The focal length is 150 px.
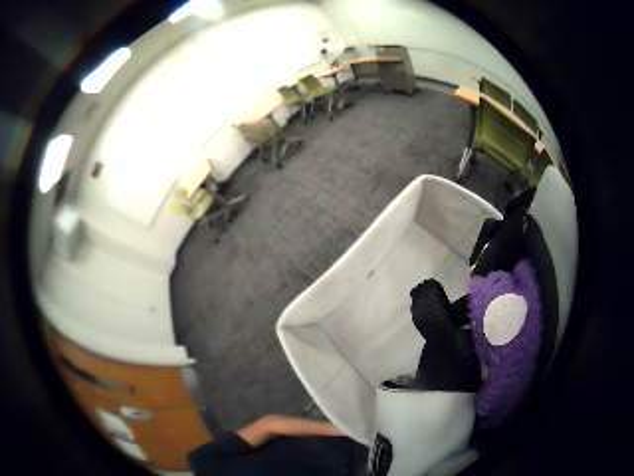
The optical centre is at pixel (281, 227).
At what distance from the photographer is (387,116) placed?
1361 mm

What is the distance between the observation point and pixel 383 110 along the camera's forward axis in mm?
1441

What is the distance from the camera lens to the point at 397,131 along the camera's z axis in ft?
3.934
